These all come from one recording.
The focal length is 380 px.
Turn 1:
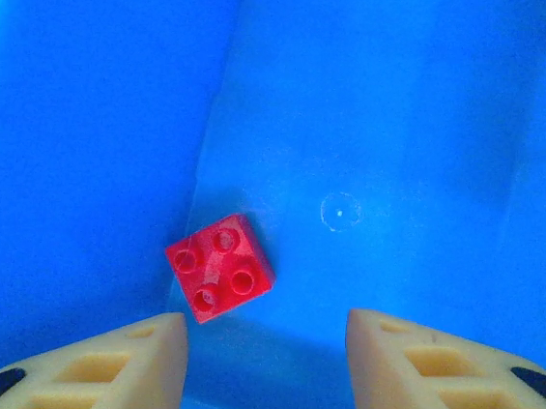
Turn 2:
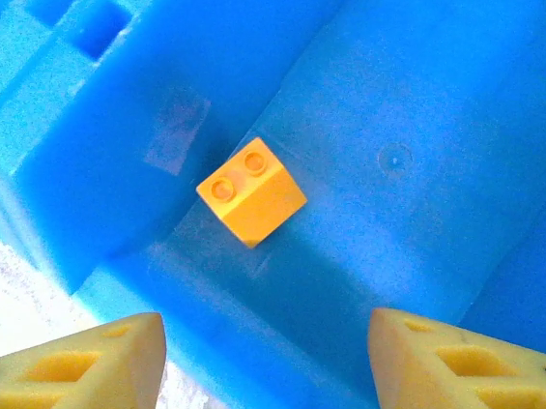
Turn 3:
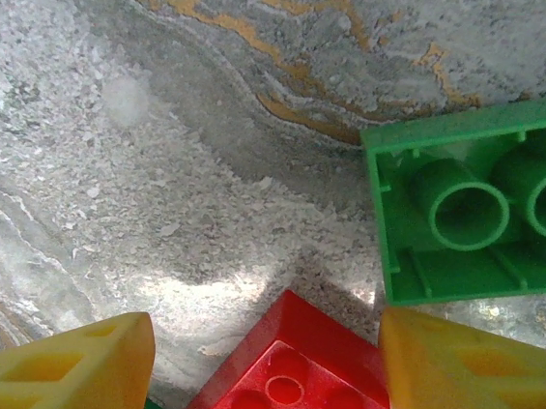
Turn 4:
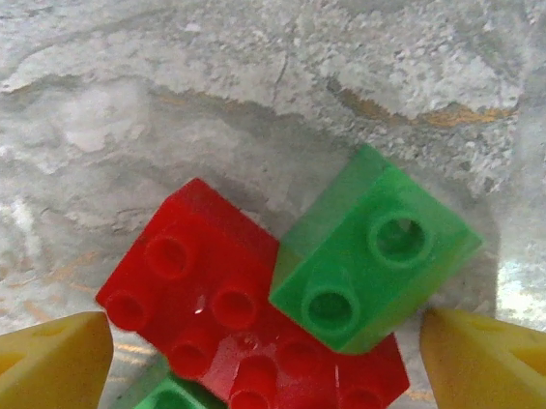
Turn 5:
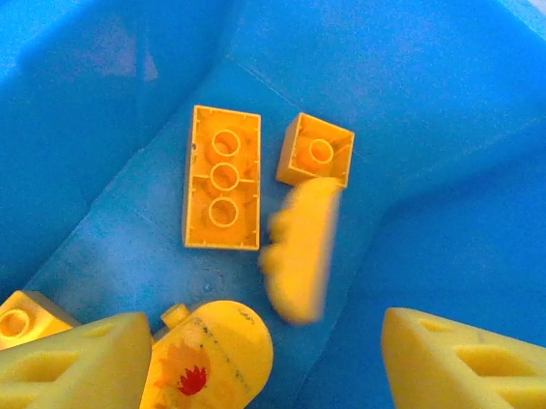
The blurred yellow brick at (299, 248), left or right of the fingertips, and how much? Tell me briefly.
Close to 1.5 cm to the right.
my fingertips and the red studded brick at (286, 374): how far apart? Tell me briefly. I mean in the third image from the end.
1.3 cm, roughly.
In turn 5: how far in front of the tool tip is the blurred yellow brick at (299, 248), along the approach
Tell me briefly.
6.9 cm along the approach axis.
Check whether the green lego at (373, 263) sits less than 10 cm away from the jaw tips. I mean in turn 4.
Yes.
